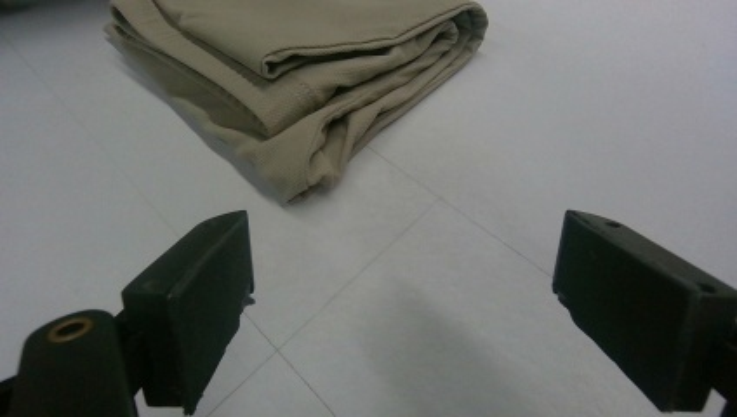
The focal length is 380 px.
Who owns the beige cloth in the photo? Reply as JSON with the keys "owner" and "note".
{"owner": null, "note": "The photo can't show who owns the cloth."}
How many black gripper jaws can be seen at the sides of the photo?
Two jaws
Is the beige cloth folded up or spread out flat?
Folded up
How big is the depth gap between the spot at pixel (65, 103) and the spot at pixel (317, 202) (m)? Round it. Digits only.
0.03
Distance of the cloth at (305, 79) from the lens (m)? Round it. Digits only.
0.16
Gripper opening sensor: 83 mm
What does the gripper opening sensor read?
The gripper opening sensor reads 83 mm.
